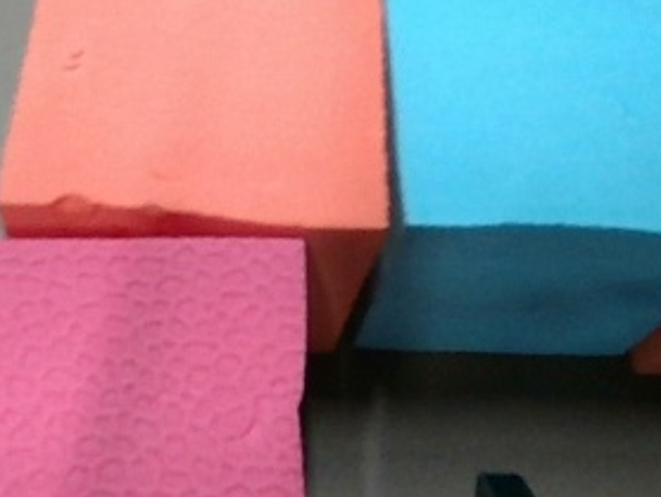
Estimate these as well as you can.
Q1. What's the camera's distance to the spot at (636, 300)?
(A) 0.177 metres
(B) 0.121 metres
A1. A

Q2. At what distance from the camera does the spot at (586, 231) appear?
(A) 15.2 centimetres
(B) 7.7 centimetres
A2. A

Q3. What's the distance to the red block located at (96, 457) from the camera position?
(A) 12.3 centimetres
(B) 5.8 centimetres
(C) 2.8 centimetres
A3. A

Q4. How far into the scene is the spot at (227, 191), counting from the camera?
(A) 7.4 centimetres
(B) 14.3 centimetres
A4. B

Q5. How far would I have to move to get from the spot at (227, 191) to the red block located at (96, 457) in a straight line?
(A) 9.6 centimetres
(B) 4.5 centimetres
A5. B

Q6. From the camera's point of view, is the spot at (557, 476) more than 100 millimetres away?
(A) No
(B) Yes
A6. B

